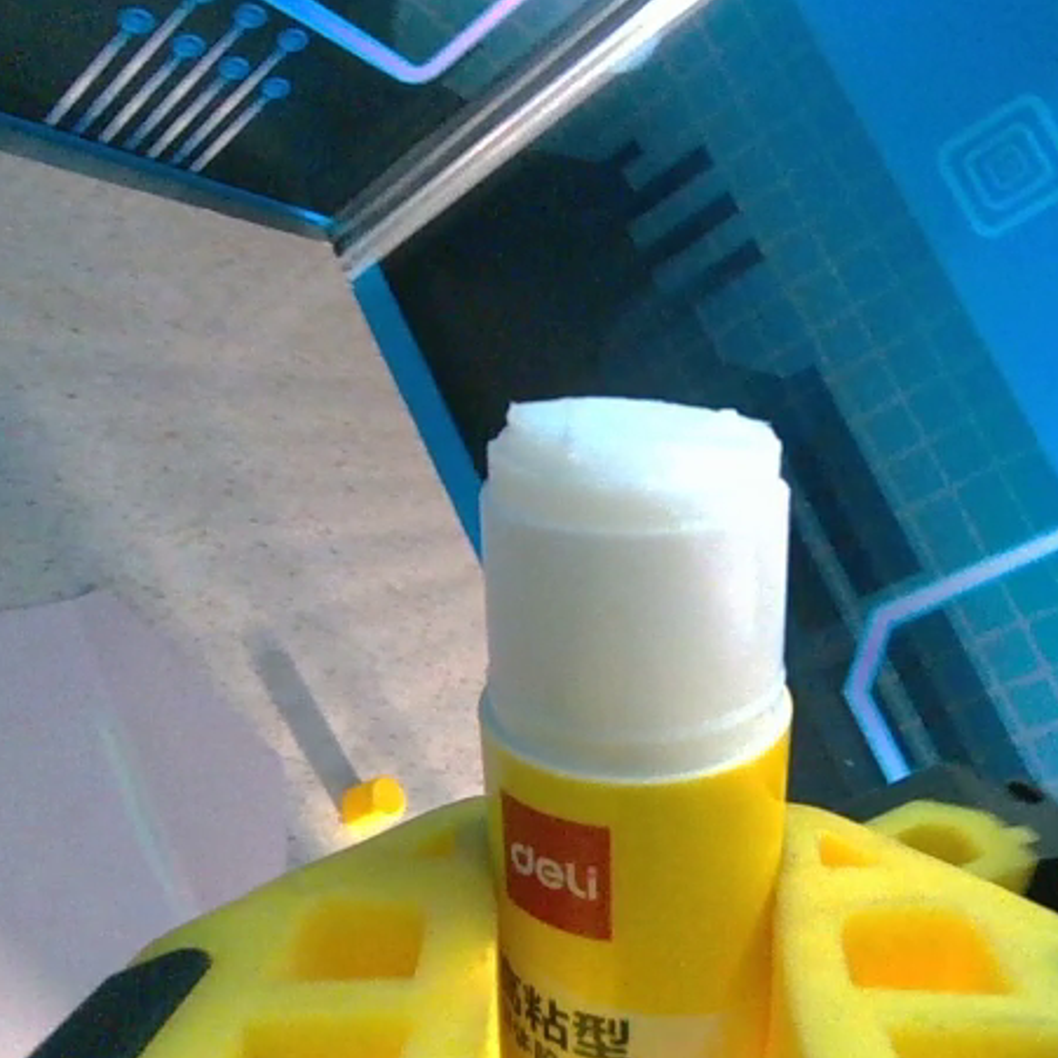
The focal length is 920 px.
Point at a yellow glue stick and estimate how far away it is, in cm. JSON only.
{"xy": [636, 514], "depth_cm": 5.9}
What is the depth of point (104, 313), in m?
0.525
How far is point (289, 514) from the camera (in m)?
0.578
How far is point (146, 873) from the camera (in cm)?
39.7
